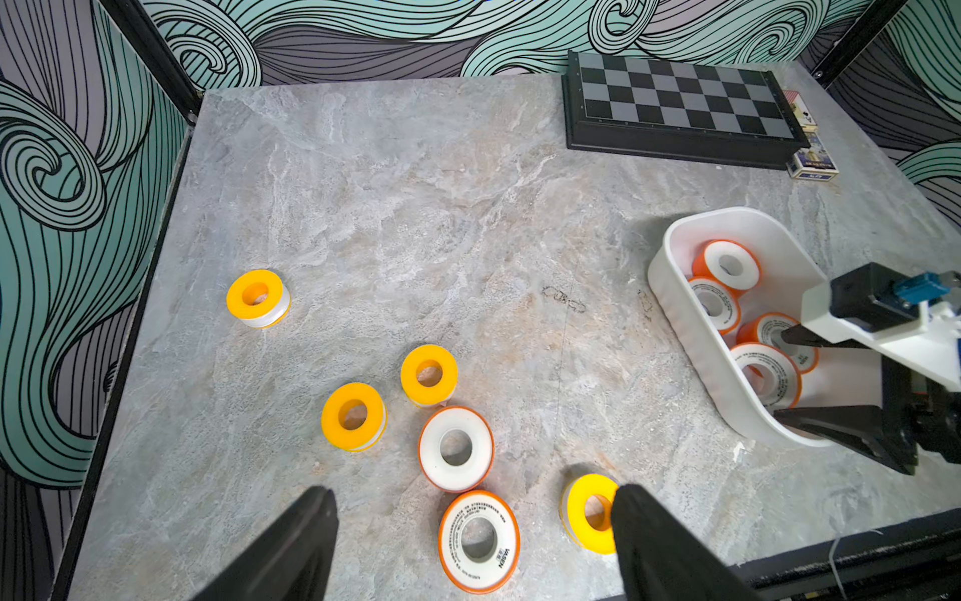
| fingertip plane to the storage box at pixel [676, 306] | 28.0 centimeters |
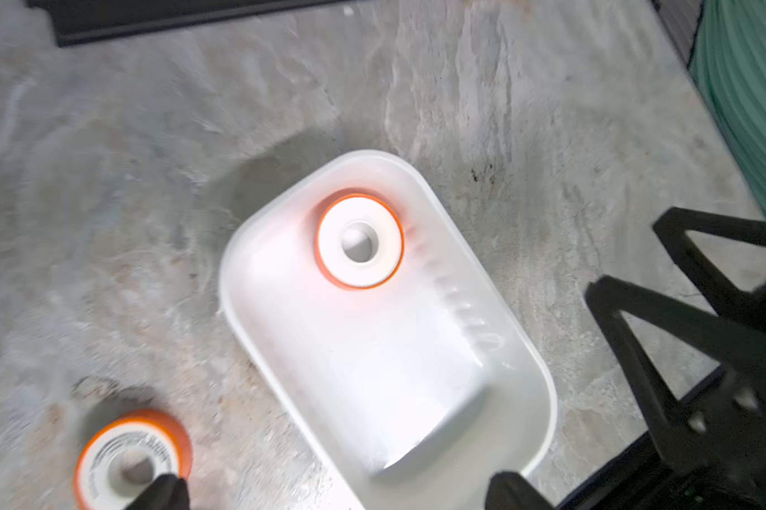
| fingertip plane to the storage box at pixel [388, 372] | 18.3 centimeters |
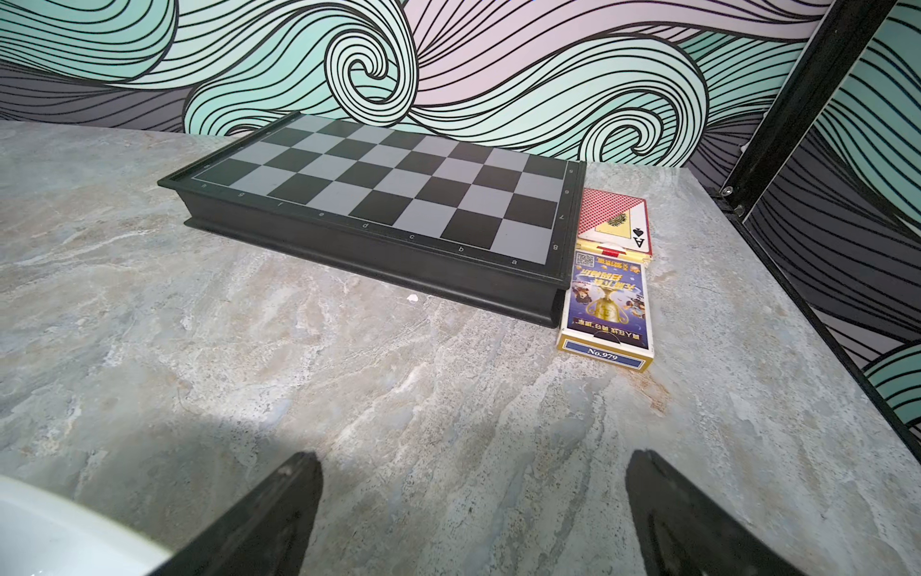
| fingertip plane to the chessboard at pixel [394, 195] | 21.9 centimeters |
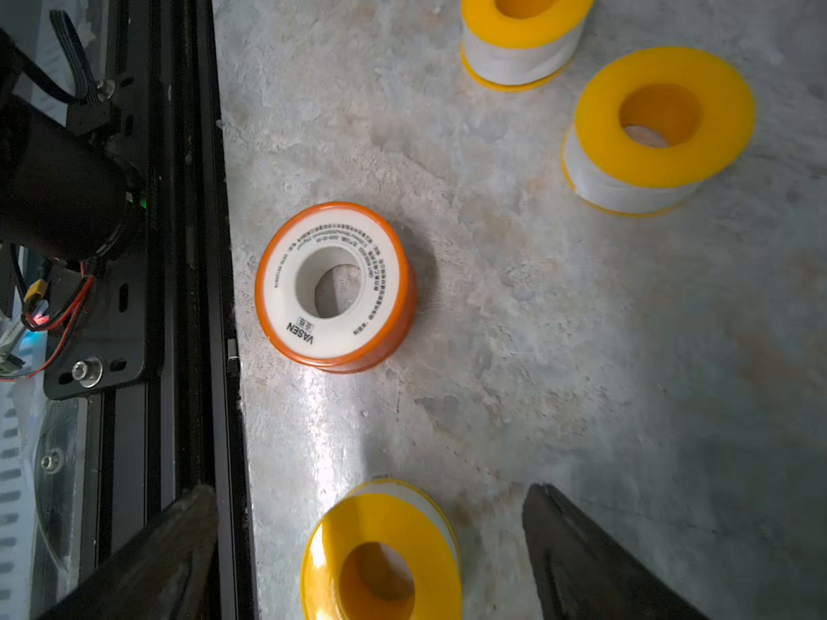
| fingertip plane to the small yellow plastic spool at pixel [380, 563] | 1.8 centimeters |
